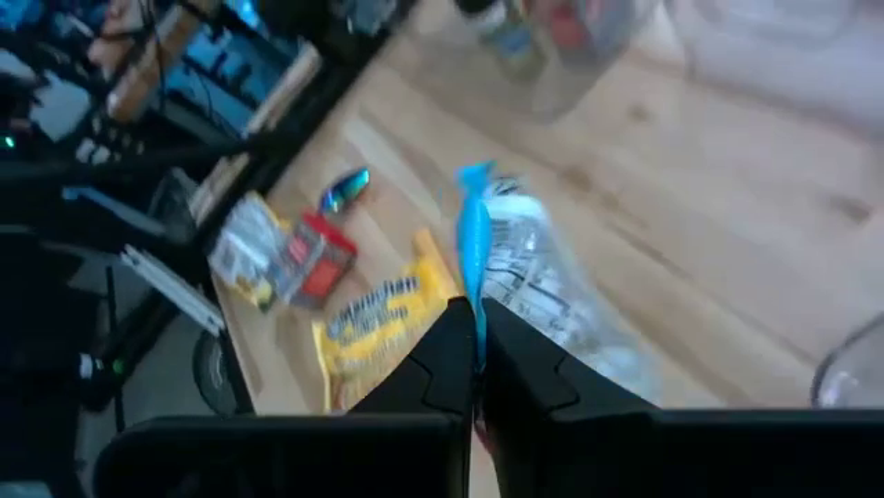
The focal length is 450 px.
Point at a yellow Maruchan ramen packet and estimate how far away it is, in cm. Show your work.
Pixel: (366, 339)
Opposite edges: (323, 373), (445, 267)
Size in the image = sqrt((445 - 323)^2 + (373 - 267)^2) = 162 px
Real size: about 13.6 cm
Depth = focal length * real size / size in the image = 450 * 13.6 / 162 = 37.8 cm
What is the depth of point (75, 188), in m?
0.509
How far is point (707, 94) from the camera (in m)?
0.317
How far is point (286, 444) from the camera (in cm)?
3.6
